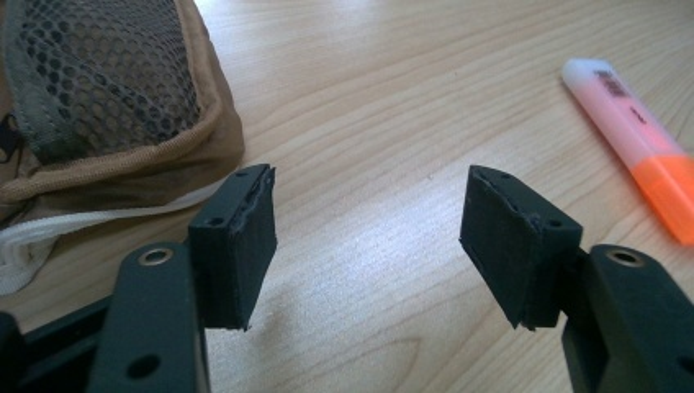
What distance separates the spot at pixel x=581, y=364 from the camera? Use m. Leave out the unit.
0.07
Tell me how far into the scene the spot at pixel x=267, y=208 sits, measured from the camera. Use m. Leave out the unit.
0.10
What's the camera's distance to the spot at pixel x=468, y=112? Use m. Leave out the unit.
0.19
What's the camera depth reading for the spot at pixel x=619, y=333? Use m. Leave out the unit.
0.06
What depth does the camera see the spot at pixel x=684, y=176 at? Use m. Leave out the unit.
0.15
